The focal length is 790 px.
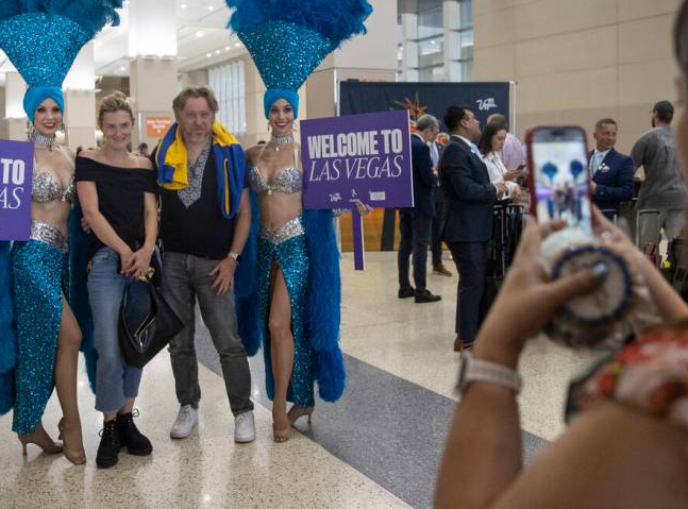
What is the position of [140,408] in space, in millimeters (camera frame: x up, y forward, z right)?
(-777, 4010, -1024)

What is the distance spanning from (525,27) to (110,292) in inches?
481

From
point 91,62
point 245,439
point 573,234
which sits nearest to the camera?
point 573,234

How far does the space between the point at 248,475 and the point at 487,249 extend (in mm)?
2420

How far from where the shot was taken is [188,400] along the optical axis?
3.65 metres

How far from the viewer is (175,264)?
3488 millimetres

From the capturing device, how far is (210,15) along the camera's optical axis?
19560 millimetres

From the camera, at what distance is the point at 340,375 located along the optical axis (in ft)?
11.9

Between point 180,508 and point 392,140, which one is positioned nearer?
point 180,508

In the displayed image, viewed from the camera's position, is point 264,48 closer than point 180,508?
No

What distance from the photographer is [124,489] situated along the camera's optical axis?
299 cm

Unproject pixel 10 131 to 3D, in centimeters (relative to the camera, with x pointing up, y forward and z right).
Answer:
(389, 2491, -1052)

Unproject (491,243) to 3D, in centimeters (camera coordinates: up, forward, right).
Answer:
(7, 502, 93)

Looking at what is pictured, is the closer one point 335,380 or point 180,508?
point 180,508

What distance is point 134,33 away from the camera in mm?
13436

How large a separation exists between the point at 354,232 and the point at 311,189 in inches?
14.1

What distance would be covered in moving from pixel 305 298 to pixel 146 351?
2.49 feet

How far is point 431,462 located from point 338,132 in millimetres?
1504

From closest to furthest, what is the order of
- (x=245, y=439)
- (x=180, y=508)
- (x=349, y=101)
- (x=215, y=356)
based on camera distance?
(x=180, y=508)
(x=245, y=439)
(x=215, y=356)
(x=349, y=101)

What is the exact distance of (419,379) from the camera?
4332 mm

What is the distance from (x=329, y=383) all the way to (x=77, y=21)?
194 centimetres

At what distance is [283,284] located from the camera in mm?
3582

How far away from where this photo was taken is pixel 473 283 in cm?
477
